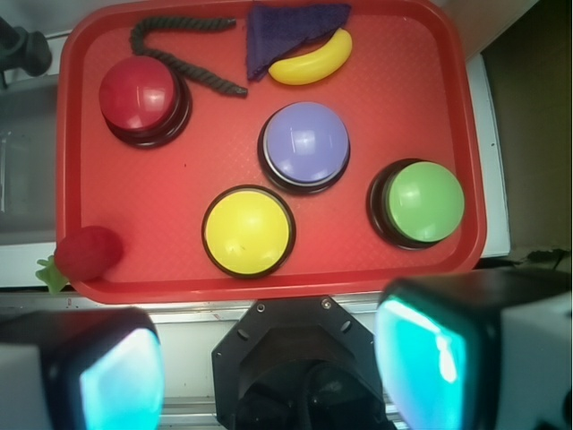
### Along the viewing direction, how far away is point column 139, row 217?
11.7 inches

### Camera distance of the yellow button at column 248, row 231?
10.4 inches

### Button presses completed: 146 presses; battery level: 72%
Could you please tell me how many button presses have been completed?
146 presses

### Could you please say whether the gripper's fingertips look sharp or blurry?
They look blurry.

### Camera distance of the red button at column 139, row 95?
10.7 inches

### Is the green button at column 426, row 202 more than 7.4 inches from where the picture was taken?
yes

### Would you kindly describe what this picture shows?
A red tray seen from above holds four round coloured buttons, a yellow banana, a purple cloth, a dark rope and a red item with a green top, with a dark gripper at the bottom edge.

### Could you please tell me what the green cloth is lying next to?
The cloth is purple; it's beside a banana.

